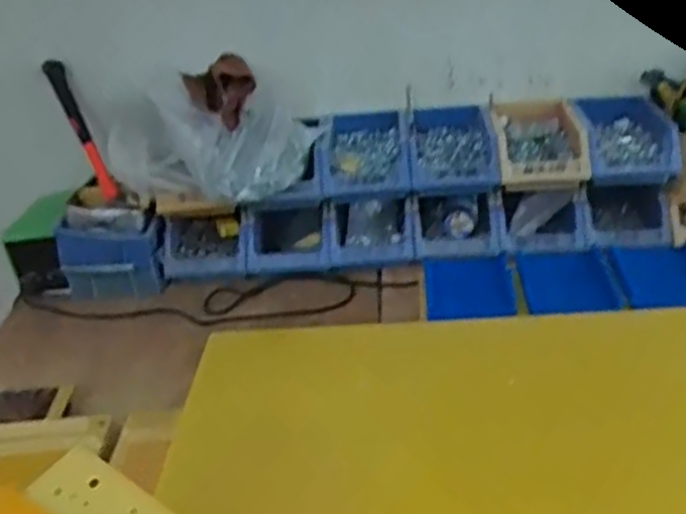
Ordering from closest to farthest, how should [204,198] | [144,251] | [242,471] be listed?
[242,471] < [204,198] < [144,251]

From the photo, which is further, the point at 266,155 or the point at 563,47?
the point at 563,47

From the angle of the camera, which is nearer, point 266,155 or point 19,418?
point 19,418

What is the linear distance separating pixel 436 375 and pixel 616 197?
2.039 ft

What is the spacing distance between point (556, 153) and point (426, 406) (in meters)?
0.556

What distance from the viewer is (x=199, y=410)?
731 millimetres

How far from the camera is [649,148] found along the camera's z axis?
112.3 cm

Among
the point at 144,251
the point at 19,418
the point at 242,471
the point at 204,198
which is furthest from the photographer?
the point at 144,251

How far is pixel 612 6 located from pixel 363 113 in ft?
1.427

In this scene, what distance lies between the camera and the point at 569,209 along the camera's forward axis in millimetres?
1148

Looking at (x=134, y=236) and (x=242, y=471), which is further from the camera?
(x=134, y=236)

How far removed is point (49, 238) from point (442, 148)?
607 millimetres

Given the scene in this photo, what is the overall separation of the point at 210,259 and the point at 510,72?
567 millimetres

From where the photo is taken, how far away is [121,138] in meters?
1.116

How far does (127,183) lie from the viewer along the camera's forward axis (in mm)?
1096

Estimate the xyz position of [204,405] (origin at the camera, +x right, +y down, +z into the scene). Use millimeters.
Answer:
(-132, 142, 732)

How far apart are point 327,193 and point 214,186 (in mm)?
161

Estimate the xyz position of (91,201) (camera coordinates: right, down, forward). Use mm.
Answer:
(-392, -87, 1210)

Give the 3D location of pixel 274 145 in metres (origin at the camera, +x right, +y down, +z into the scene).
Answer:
(-0.099, -0.162, 1.113)

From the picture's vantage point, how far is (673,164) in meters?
1.065

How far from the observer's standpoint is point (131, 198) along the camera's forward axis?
44.06 inches

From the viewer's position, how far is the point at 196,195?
3.530ft

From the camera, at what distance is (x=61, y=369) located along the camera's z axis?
3.366 ft
